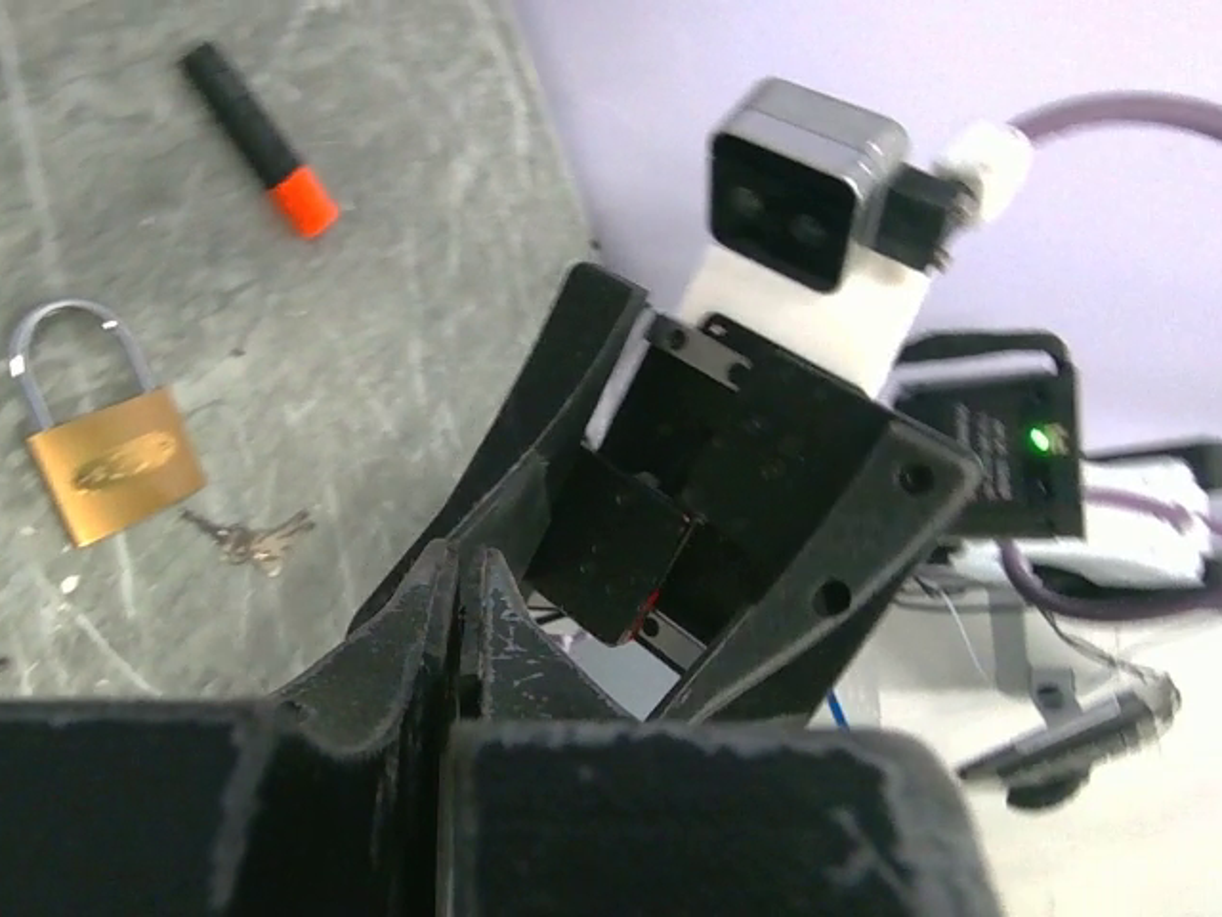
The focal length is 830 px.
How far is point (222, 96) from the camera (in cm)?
41.4
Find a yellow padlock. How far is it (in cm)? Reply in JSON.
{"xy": [121, 469], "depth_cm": 35.5}
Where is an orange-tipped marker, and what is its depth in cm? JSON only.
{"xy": [294, 190], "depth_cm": 44.3}
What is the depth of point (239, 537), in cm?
42.0
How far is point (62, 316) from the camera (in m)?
0.356
